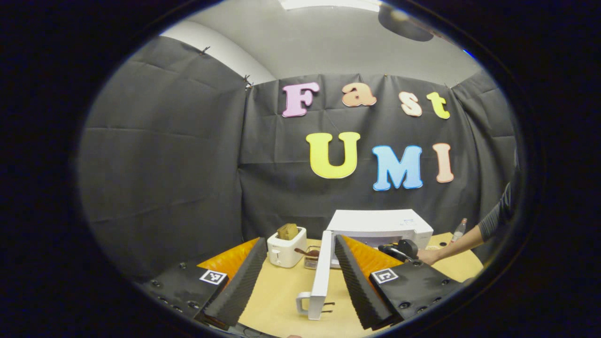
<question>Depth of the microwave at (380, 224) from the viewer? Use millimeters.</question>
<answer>roughly 537 mm</answer>
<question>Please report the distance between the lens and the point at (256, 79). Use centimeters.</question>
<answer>roughly 205.4 cm</answer>
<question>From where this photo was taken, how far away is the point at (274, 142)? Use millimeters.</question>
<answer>roughly 1054 mm</answer>
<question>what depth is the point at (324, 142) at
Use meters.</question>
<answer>roughly 0.990 m</answer>
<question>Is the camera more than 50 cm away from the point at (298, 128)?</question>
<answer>yes</answer>
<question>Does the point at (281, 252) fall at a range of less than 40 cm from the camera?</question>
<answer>no</answer>
